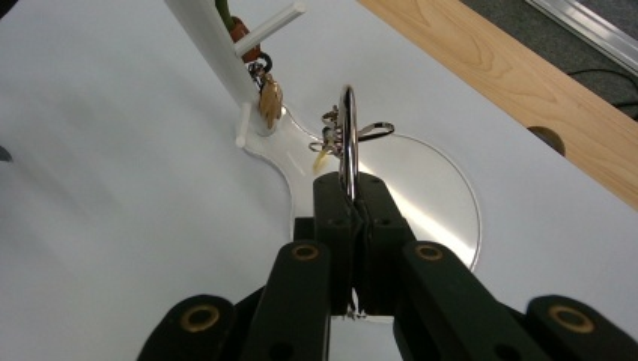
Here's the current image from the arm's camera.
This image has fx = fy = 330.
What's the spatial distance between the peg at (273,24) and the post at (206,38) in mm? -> 36 millimeters.
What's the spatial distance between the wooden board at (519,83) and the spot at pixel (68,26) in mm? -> 505 millimeters.
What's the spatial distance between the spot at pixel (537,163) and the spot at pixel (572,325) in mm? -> 300 millimeters.
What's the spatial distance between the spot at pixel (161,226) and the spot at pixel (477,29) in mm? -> 392 millimeters.
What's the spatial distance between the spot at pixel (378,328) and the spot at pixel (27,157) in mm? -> 397 millimeters.
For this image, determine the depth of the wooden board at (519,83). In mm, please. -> 342 millimeters.
